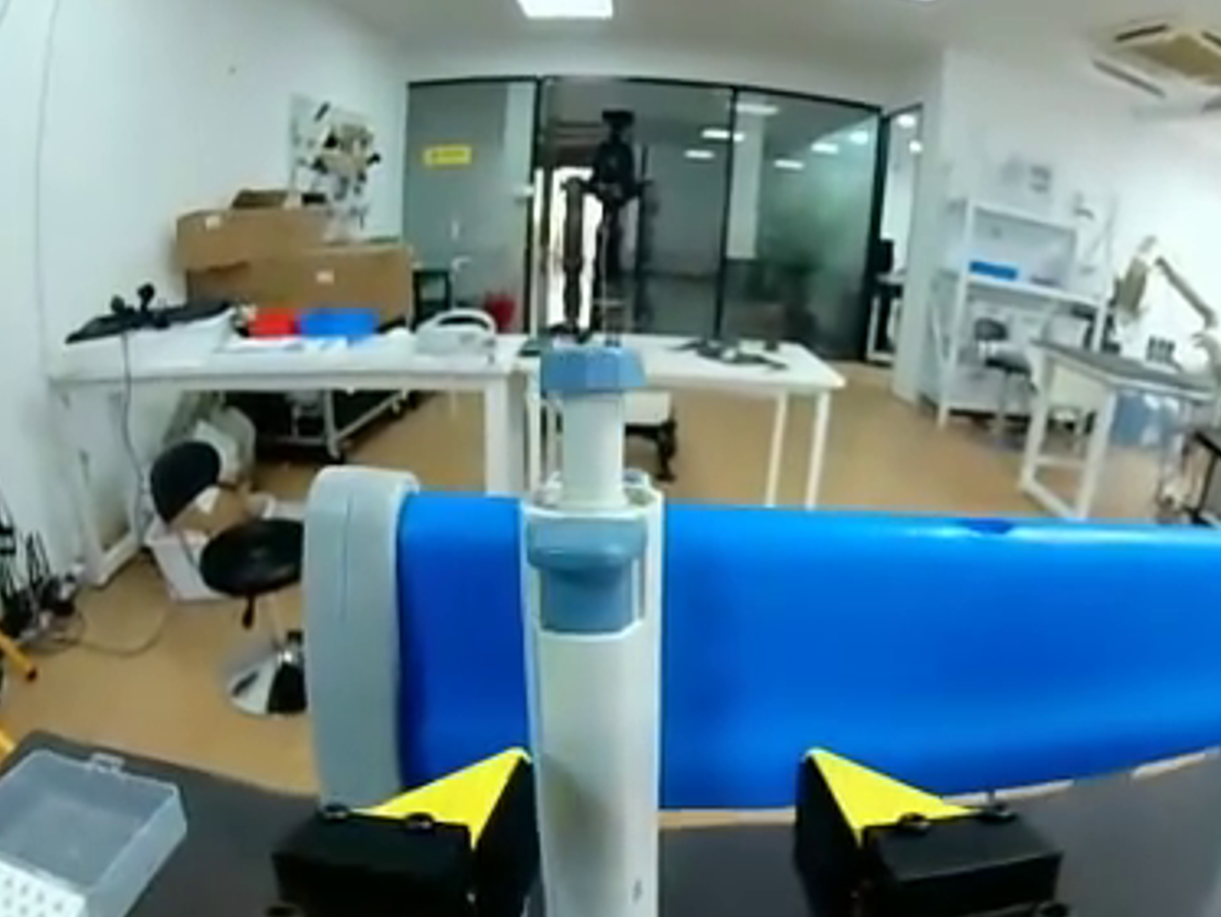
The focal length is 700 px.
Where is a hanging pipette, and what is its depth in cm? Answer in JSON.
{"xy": [590, 764], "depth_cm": 11.2}
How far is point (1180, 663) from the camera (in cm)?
15.1
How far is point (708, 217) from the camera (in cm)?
534.1
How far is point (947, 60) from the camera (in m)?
3.620
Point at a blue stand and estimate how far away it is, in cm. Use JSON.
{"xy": [957, 643], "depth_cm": 14.7}
